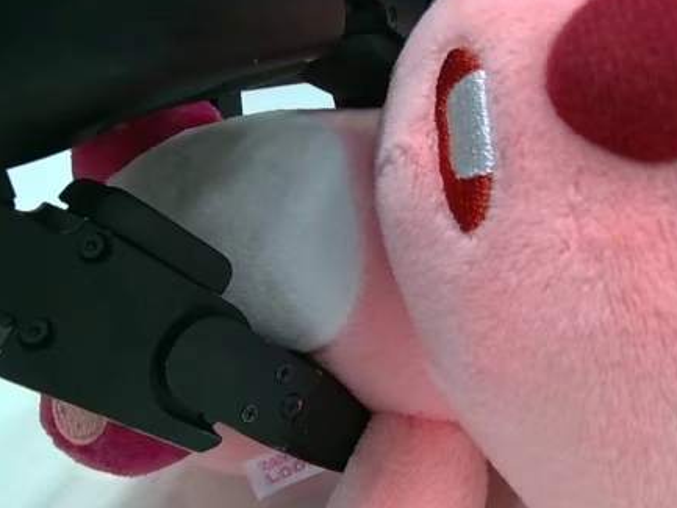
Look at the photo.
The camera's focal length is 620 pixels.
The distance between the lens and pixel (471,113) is 8.2 cm.
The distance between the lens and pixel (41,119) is 6.5 cm.
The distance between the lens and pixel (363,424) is 11.2 cm.
